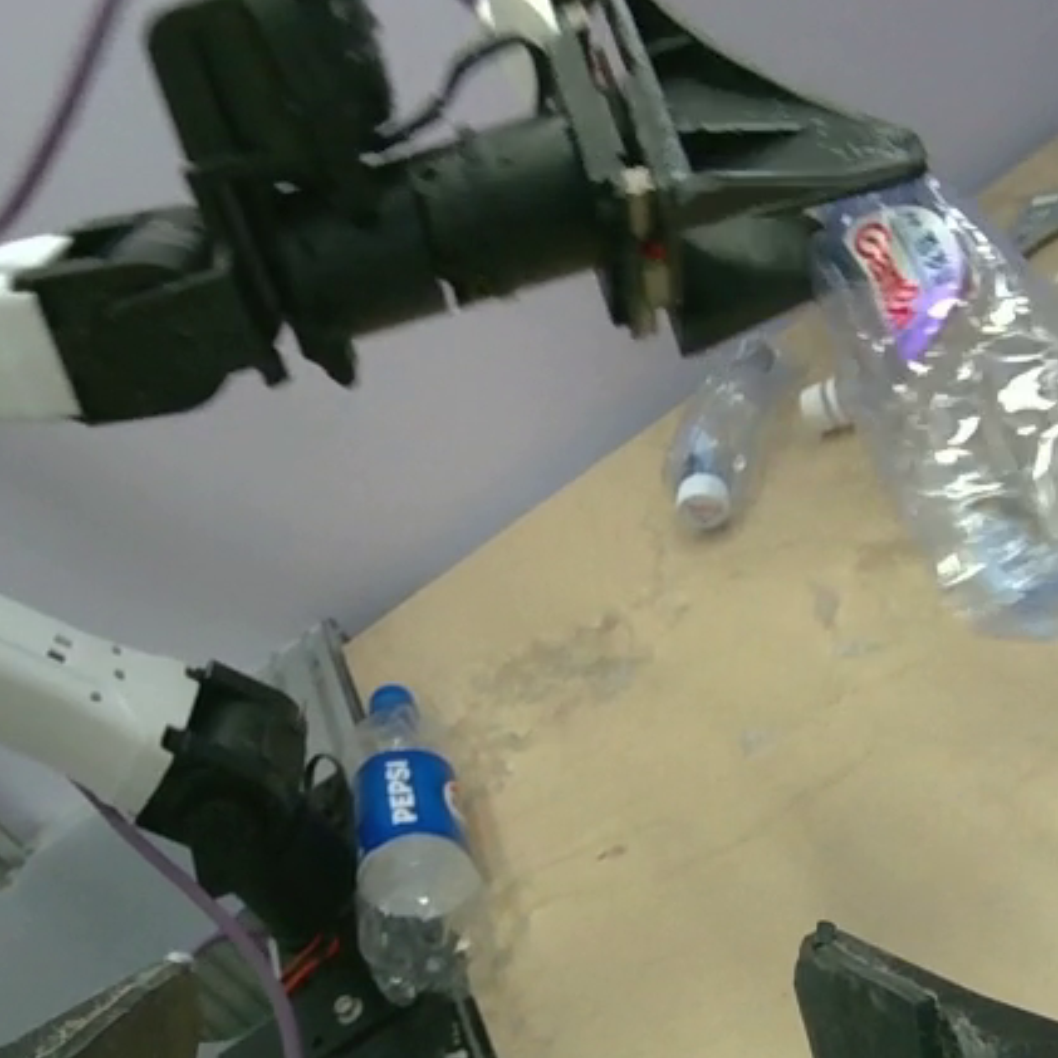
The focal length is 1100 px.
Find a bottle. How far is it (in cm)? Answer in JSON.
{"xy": [418, 878], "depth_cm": 50.3}
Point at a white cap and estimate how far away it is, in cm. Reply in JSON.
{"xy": [699, 493], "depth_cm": 63.0}
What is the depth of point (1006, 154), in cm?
83.3
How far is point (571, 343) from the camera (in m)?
0.813
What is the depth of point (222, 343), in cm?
36.2
